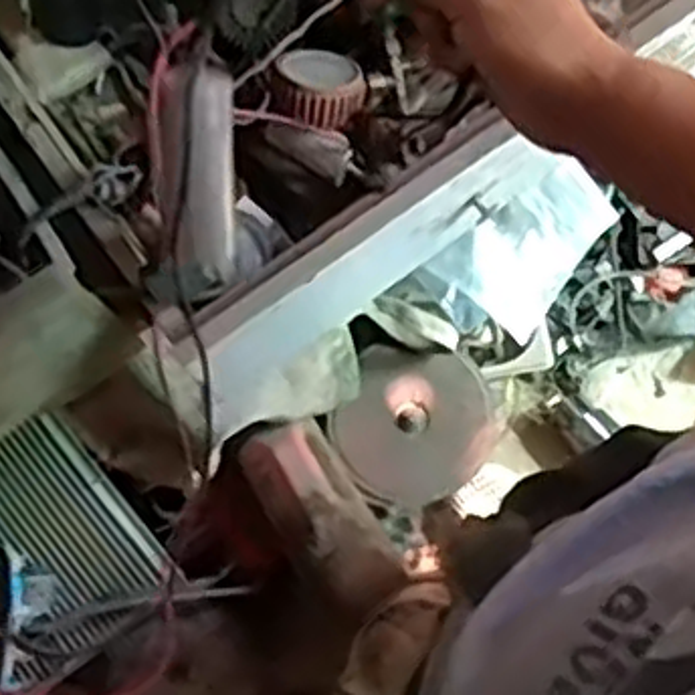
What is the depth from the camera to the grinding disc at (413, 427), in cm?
126.4
